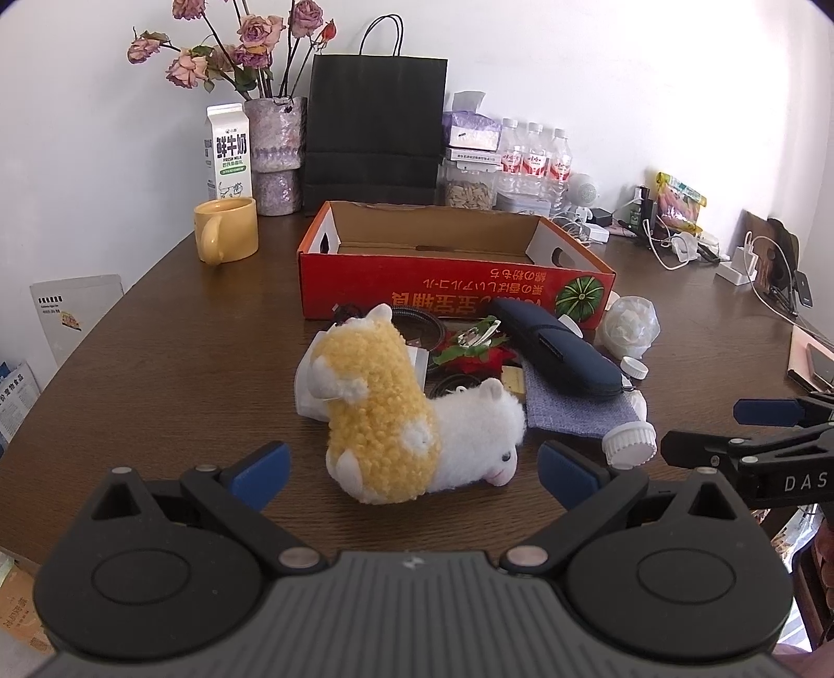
Query: does moving the yellow mug to the yellow plush mean bringing it closer to the camera or farther from the camera?
[a] farther
[b] closer
Result: [b] closer
Query: To get the red cardboard box near (x=369, y=269) over to the yellow plush, would it have to move closer to the camera or farther from the camera?
[a] closer
[b] farther
Result: [a] closer
Query: Is the yellow plush thinner than 100 mm across?
[a] No
[b] Yes
Result: [b] Yes
Query: The yellow plush stays where it is. Does the yellow mug need to be moved left or right to reach it?
[a] right
[b] left
Result: [a] right
Query: As the image shows it, is the yellow mug left or right of the red cardboard box near (x=369, y=269)?
[a] right
[b] left
Result: [b] left
Query: Does the yellow mug need to move down or up in the image so that it reaches the yellow plush?
[a] down
[b] up
Result: [a] down
Query: Ignoring left and right, is the yellow plush up or down from the red cardboard box near (x=369, y=269) in the picture?
[a] down
[b] up
Result: [a] down
